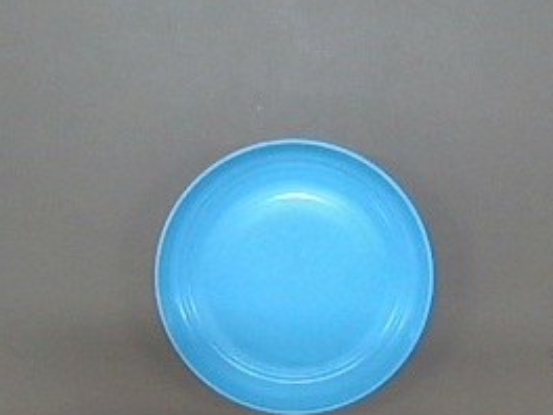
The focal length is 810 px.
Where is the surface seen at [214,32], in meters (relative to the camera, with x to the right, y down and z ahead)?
(-0.044, -0.124, 0.589)

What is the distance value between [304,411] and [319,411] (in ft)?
0.035

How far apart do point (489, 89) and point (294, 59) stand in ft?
0.467

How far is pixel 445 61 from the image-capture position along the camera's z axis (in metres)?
0.587

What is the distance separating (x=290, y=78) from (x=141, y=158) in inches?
4.81

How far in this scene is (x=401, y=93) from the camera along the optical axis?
23.20 inches

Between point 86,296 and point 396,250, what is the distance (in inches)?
9.11

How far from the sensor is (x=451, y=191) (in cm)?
59.3

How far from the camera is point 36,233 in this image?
603 millimetres

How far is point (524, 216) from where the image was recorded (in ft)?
1.946

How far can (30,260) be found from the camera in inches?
23.79

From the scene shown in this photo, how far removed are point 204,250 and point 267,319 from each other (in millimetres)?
69

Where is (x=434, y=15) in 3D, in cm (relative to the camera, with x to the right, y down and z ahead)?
(11.3, -13.6, 58.4)

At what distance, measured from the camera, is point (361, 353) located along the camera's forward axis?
1.946 feet

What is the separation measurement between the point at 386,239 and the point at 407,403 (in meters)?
0.127

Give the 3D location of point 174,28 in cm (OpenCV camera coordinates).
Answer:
(-7.2, -12.7, 58.9)

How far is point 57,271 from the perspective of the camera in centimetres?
60.4

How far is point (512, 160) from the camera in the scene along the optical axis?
591 millimetres
